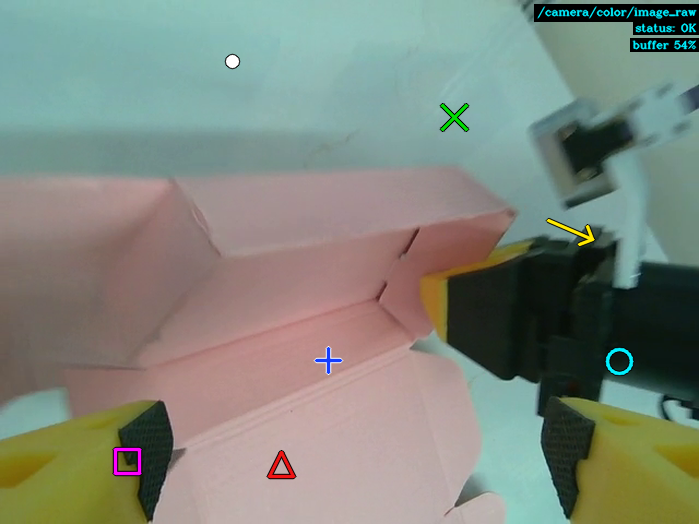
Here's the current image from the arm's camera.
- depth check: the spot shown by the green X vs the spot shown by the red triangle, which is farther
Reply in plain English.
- Of the spot shown by the green X and the spot shown by the red triangle, the one sitting further away is the spot shown by the green X.
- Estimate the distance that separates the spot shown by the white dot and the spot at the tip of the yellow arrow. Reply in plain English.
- The spot shown by the white dot and the spot at the tip of the yellow arrow sit about 28.3 centimeters from each other.
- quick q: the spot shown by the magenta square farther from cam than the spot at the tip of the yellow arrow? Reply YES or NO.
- NO
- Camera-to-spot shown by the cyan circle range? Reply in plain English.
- The image puts the spot shown by the cyan circle at a depth of 17.7 centimeters.
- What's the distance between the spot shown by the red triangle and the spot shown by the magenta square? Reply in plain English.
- The Euclidean distance from the spot shown by the red triangle to the spot shown by the magenta square measures 14.1 centimeters.
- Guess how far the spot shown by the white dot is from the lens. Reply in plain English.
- Relative to the camera, the spot shown by the white dot sits at a depth of 33.1 centimeters.
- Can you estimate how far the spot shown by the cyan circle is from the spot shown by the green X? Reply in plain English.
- The distance of the spot shown by the green X from the spot shown by the cyan circle is about 33.2 centimeters.
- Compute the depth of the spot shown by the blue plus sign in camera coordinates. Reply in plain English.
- The spot shown by the blue plus sign appears at a camera distance of 23.5 centimeters.
